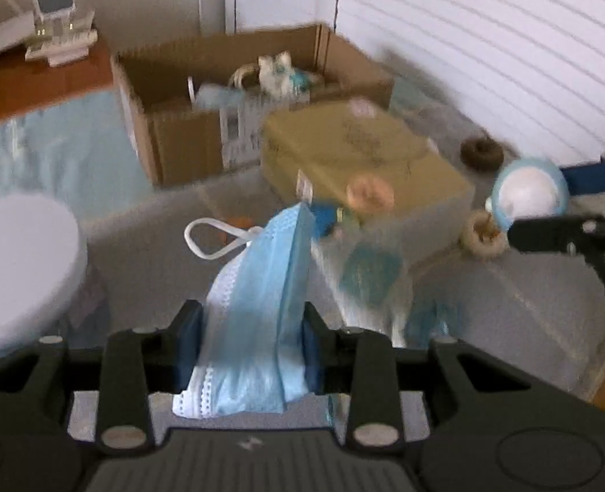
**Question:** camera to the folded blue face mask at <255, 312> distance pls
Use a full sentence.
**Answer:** The range from the camera to the folded blue face mask at <255, 312> is 13cm.

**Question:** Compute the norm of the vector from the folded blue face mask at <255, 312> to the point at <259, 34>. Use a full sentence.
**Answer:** In the real scene, the folded blue face mask at <255, 312> and the point at <259, 34> are separated by 36cm, point to point.

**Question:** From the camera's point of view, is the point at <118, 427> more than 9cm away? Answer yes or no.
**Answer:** No

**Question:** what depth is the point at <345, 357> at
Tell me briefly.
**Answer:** The point at <345, 357> is at a depth of 10cm.

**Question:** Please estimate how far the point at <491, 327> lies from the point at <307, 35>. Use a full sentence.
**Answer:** The 3D distance between the point at <491, 327> and the point at <307, 35> comes to 35cm.

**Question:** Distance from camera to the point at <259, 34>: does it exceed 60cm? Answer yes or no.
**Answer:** No

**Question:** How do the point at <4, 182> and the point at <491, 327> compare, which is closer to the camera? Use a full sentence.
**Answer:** For the point at <4, 182> versus the point at <491, 327>, closer to the camera is the point at <491, 327>.

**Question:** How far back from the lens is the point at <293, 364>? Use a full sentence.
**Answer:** Along the camera's viewing axis, the point at <293, 364> is 13cm out.

